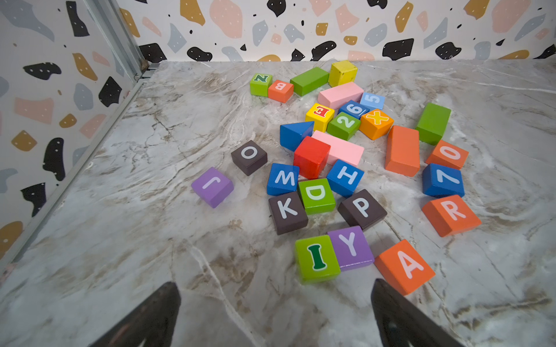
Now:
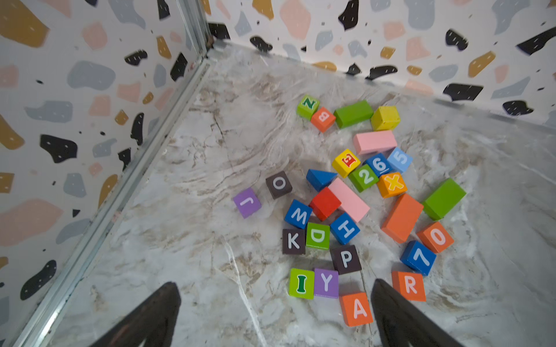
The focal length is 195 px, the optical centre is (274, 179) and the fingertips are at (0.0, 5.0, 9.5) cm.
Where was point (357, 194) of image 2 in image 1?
[344, 140]
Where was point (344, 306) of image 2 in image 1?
[388, 267]
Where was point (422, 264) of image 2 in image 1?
[451, 184]
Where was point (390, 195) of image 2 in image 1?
[378, 131]
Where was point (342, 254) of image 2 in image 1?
[355, 204]
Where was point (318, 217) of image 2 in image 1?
[309, 178]
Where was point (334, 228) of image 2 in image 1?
[333, 179]
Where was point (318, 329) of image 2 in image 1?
[366, 322]
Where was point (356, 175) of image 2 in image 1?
[335, 122]
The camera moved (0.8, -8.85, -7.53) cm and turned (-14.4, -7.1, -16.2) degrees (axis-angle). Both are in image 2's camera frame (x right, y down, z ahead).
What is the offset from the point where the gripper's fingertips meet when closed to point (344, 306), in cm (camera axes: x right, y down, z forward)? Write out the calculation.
Match in image 1: (388, 267)
Lens distortion: small, but non-square pixels can throw off triangulation
Depth by eye ≈ 22.6 cm
Right of the camera ≈ 8.1 cm
Down from the camera ≈ 13.7 cm
Offset = (right, down, depth) − fingertips = (8.1, 13.7, 22.6) − (0.0, 5.0, 9.5) = (8.1, 8.7, 13.1) cm
Between the fingers? no
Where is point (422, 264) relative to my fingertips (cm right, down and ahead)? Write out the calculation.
Match in image 1: (451, 184)
Lens distortion: small
Without the rotation = (451, 184) rotated by (14.4, 7.1, 16.2) degrees = (496, 192)
Shift in x = 496 − 422 = 74 px
Pixels from centre = 496 − 274 = 222 px
Depth = (focal length × move right − pixels from centre × move ahead) ÷ shift = (195 × 0.8 − 222 × (-7.53)) ÷ 74 = (156 − (-1671.66)) ÷ 74 = 1827.66 ÷ 74 = 24.7 cm
Right of the camera ≈ 18.7 cm
Down from the camera ≈ 10.0 cm
Offset = (right, down, depth) − fingertips = (18.7, 10.0, 24.7) − (0.0, 5.0, 9.5) = (18.7, 5.0, 15.2) cm
Between the fingers? no
